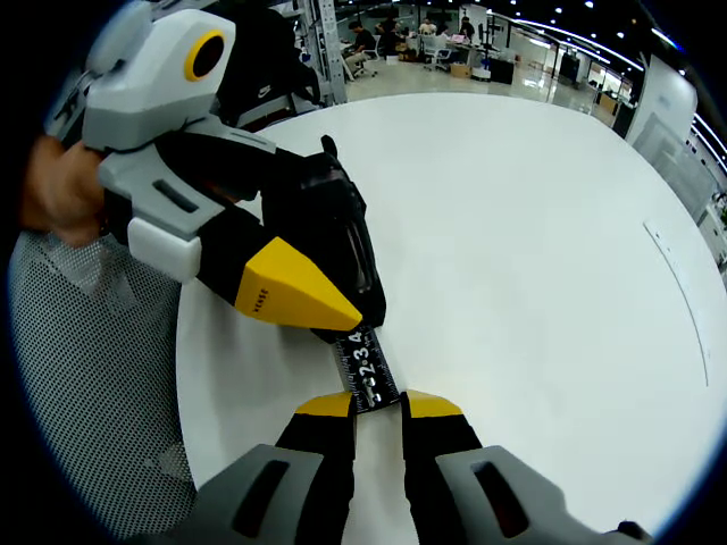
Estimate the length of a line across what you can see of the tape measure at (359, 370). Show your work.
True size ≈ 2.4 cm
Edges: (342, 377), (386, 361)
Apparent size = √((386 − 342)² + (377 − 361)²) = 47 px
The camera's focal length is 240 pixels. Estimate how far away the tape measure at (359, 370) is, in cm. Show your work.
Depth = focal length × true size / apparent size = 240 × 2.4 / 47 = 12.3 cm
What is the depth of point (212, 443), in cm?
10.9
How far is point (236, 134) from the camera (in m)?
0.117
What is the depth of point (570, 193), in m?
0.204
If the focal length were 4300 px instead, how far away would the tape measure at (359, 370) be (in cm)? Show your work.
Depth = focal length × true size / apparent size = 4300 × 2.4 / 47 = 219.6 cm
